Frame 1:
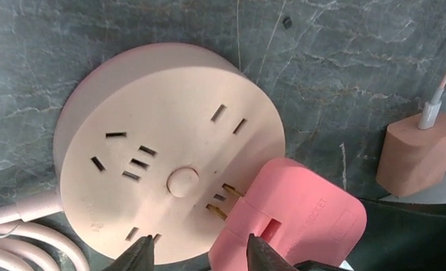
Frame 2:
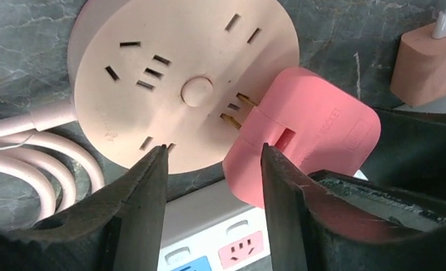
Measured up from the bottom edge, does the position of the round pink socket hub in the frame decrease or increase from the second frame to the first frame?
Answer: decrease
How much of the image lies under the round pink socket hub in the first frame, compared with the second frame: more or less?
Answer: less
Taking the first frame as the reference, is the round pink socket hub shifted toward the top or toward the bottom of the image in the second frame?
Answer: toward the top
